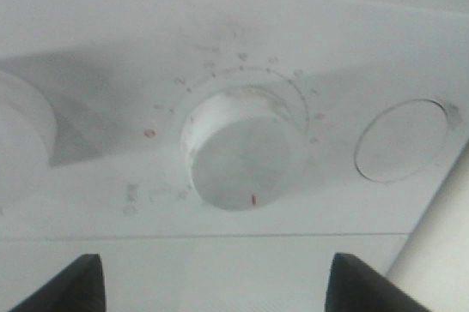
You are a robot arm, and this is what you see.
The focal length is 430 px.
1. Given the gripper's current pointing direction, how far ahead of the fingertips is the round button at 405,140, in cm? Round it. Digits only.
5
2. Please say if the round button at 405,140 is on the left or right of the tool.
right
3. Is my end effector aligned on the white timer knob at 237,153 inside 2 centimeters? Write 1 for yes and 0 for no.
0
